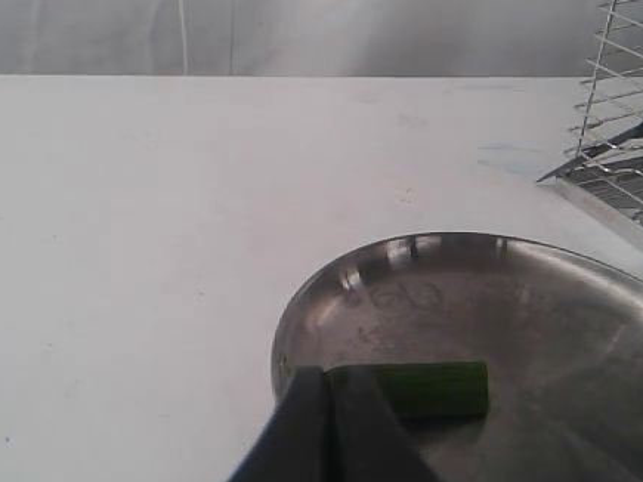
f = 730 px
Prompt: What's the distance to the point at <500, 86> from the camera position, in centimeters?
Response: 81.1 centimeters

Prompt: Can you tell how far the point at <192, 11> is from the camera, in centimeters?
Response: 68.8 centimeters

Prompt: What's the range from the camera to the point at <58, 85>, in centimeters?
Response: 67.7 centimeters

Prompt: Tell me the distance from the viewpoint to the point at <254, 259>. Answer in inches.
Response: 17.9 inches

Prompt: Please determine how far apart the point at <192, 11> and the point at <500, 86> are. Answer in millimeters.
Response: 347 millimeters

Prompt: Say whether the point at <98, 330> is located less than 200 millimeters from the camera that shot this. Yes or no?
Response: no

